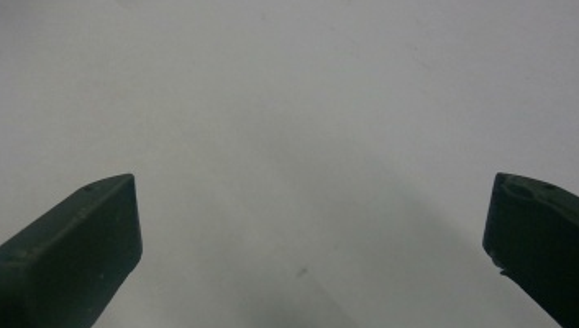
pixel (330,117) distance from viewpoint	19.6 centimeters
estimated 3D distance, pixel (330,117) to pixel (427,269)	9.1 centimeters
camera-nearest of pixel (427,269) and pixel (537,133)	pixel (427,269)
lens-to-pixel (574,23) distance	24.5 centimeters
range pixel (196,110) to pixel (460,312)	16.0 centimeters
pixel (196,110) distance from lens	19.9 centimeters
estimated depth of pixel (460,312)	14.4 centimeters
